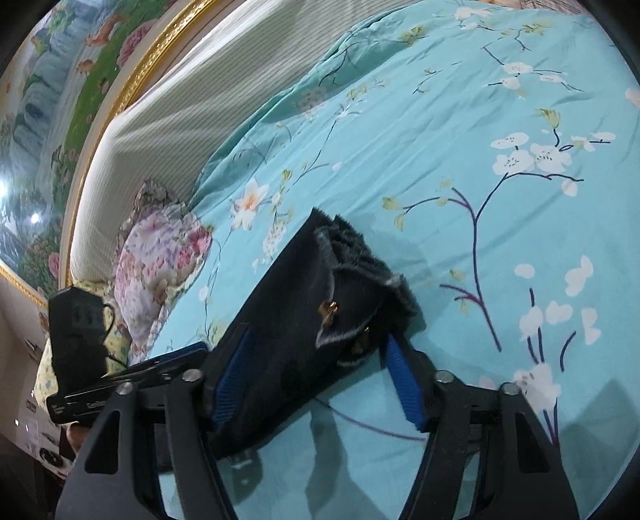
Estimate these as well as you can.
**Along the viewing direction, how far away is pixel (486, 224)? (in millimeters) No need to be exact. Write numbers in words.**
One hundred five millimetres.

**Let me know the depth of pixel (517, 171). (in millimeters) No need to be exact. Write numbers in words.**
Ninety-nine millimetres.

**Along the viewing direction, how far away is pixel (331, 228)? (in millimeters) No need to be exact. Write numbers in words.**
One hundred forty-four millimetres.

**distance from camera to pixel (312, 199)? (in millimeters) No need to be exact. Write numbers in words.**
Two hundred fifty-three millimetres.

